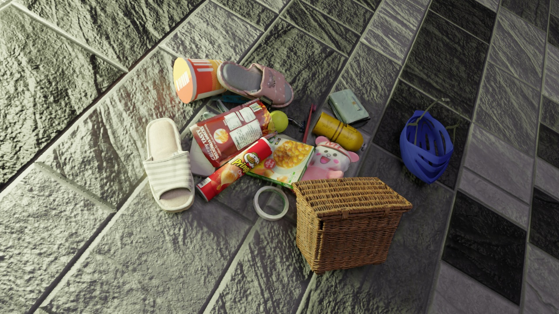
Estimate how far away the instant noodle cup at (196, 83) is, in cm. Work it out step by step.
Edges: (175, 89), (226, 89)
True span parallel to the image plane ≈ 14.4 cm
Span in pixels = 226 − 175 = 51 px
Focal length ≈ 400 px
Depth = focal length × true span ÷ span in pixels = 400 × 14.4 ÷ 51 = 112.9 cm
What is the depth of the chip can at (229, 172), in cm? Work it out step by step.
Edges: (201, 194), (269, 143)
True span parallel to the image plane ≈ 22.0 cm
Span in pixels = √((269 − 201)² + (194 − 143)²) = 85 px
Depth = focal length × true span ÷ span in pixels = 400 × 22.0 ÷ 85 = 103.5 cm
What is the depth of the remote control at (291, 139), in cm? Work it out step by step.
Edges: (277, 134), (311, 146)
True span parallel to the image plane ≈ 10.4 cm
Span in pixels = √((311 − 277)² + (146 − 134)²) = 36 px
Depth = focal length × true span ÷ span in pixels = 400 × 10.4 ÷ 36 = 115.6 cm
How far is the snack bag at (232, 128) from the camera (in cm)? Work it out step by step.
Edges: (200, 148), (267, 109)
True span parallel to the image plane ≈ 20.8 cm
Span in pixels = √((267 − 200)² + (148 − 109)²) = 78 px
Depth = focal length × true span ÷ span in pixels = 400 × 20.8 ÷ 78 = 106.7 cm
